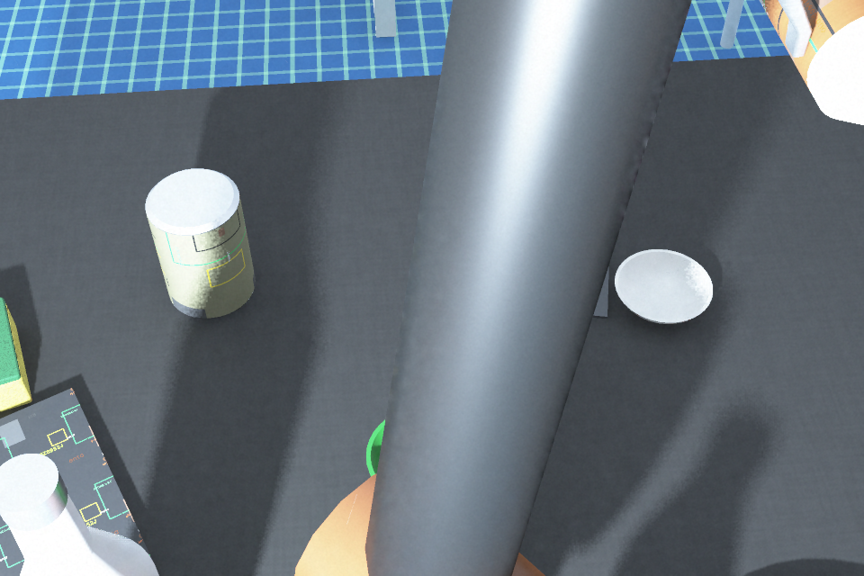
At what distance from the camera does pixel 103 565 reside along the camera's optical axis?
0.554m

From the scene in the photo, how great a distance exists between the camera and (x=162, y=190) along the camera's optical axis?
89.5cm

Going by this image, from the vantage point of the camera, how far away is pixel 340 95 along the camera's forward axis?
3.740ft

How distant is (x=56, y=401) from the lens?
877 millimetres

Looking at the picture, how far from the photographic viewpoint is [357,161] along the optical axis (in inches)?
42.38

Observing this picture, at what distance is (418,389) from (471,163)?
0.116 metres

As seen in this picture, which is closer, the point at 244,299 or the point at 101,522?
the point at 101,522

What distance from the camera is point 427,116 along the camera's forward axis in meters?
1.119

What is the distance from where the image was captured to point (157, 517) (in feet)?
2.716

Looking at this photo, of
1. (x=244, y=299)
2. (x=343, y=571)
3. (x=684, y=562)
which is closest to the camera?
(x=343, y=571)

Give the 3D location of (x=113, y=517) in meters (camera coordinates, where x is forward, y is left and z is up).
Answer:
(0.810, 0.228, -0.165)

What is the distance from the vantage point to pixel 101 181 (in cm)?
106.1

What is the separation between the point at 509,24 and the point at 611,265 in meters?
0.661

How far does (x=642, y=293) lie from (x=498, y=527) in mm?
490

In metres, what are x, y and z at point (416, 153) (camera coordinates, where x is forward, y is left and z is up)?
(1.083, 0.015, 0.129)

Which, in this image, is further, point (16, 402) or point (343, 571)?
point (16, 402)

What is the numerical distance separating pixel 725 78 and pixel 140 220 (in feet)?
1.967
